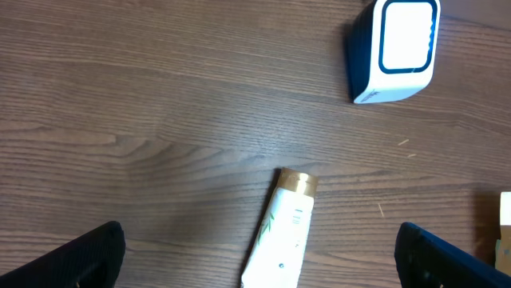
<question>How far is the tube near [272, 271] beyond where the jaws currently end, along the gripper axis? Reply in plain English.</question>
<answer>Counting only the direction the gripper points, the tube near [272, 271] is ahead of the jaw tips by 13.3 centimeters.</answer>
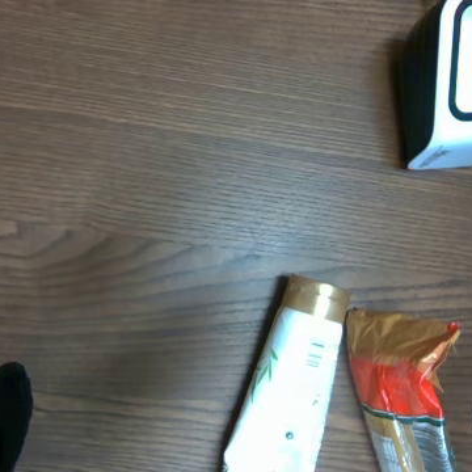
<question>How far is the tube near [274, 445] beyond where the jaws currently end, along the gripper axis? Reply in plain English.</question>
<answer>Counting only the direction the gripper points, the tube near [274, 445] is ahead of the jaw tips by 13.4 centimeters.</answer>
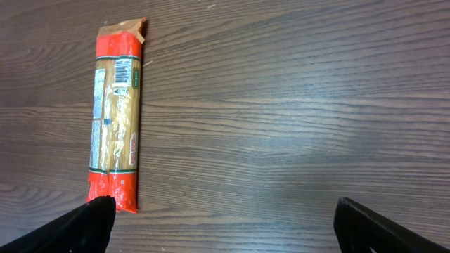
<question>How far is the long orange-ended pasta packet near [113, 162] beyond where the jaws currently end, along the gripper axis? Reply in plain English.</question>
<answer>Counting only the direction the gripper points, the long orange-ended pasta packet near [113, 162] is ahead of the jaw tips by 22.4 centimeters.</answer>
